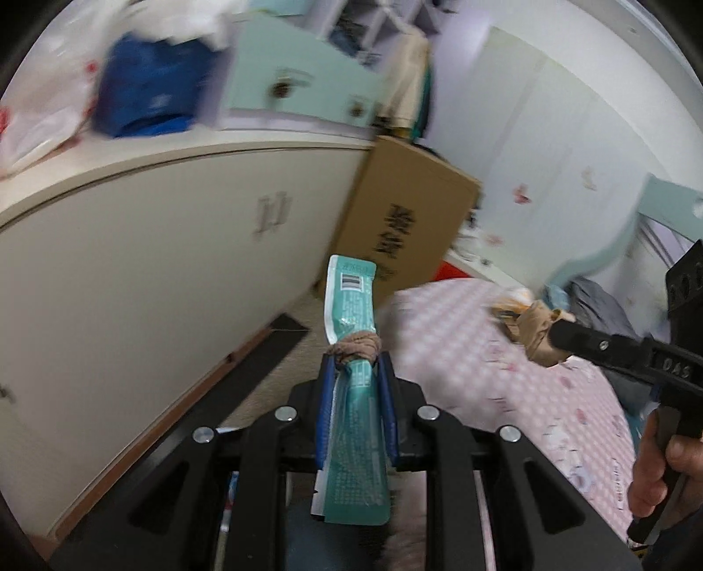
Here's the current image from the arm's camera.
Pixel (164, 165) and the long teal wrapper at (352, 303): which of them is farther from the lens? Pixel (164, 165)
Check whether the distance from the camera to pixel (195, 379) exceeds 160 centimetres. Nope
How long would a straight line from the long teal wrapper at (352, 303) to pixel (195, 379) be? 79.2 centimetres
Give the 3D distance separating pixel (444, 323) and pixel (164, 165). 46.0 centimetres
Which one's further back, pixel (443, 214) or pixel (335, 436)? Pixel (443, 214)
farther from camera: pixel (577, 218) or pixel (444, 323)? Pixel (577, 218)
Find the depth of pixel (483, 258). 160.3 centimetres
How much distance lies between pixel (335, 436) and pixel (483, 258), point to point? 175.9 centimetres
